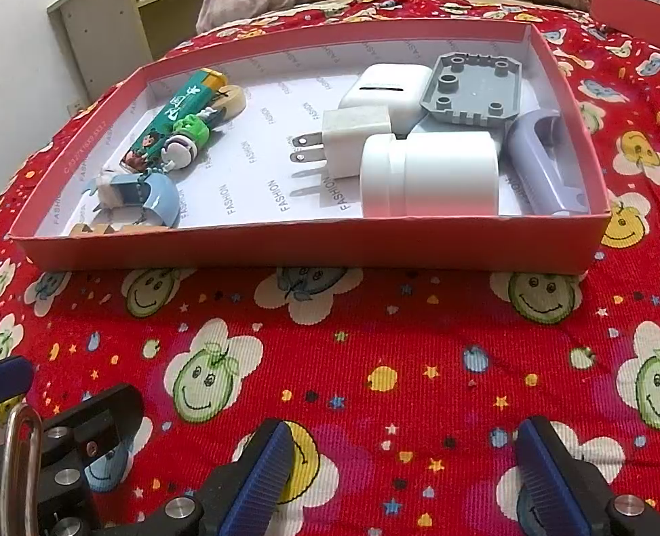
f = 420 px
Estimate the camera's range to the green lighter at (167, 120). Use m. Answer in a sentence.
The estimated depth of the green lighter at (167, 120) from the camera is 0.226 m.
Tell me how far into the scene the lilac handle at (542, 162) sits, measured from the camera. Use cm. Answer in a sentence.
In camera coordinates, the lilac handle at (542, 162) has a depth of 14.7 cm.
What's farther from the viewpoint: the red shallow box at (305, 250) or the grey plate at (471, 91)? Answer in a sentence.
Seen from the camera, of the red shallow box at (305, 250) and the grey plate at (471, 91) the further one is the grey plate.
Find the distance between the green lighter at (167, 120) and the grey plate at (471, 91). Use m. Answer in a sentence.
distance from the green lighter at (167, 120) to the grey plate at (471, 91) is roughly 0.170 m
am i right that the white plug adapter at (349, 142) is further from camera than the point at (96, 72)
No
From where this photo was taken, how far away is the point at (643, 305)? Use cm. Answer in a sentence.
The z-distance from the camera to the point at (643, 305) is 11.9 cm.
